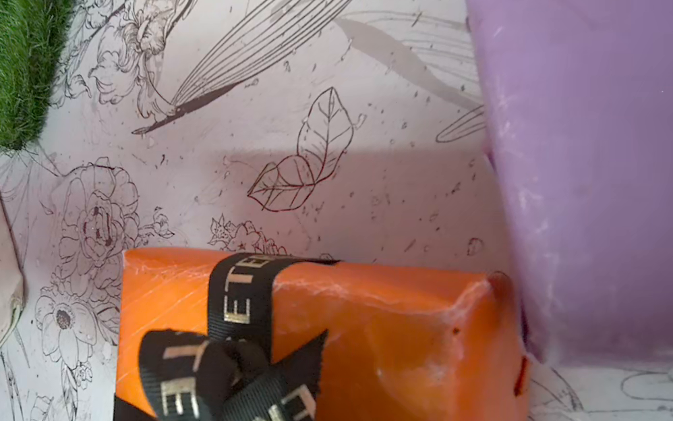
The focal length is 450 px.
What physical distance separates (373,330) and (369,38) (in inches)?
5.84

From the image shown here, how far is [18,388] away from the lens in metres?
0.352

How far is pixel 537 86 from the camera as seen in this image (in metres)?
0.116

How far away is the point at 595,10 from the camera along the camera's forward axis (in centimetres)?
11.3

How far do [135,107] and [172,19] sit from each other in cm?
6.0

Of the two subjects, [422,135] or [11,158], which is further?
[11,158]

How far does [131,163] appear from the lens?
30.1 centimetres

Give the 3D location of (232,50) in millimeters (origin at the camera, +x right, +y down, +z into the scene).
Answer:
(-61, -86, 264)

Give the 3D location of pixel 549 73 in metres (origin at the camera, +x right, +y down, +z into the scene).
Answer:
(0.042, -0.026, 0.115)

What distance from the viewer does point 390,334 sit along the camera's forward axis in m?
0.113

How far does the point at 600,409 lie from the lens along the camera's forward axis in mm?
171

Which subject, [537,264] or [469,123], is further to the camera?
[469,123]

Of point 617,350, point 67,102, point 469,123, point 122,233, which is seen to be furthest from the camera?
point 67,102

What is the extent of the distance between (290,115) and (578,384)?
0.515 feet

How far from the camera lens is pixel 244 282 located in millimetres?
135

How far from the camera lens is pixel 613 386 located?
0.170 m

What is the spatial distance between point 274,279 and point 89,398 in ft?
0.862

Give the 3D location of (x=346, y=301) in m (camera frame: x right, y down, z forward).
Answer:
(0.002, 0.022, 0.119)

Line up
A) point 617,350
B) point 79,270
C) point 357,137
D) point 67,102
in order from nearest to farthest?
1. point 617,350
2. point 357,137
3. point 79,270
4. point 67,102

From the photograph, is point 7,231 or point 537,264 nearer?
point 537,264

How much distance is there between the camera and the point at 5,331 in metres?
0.368

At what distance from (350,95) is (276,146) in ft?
0.143

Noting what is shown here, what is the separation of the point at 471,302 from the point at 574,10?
0.060 m
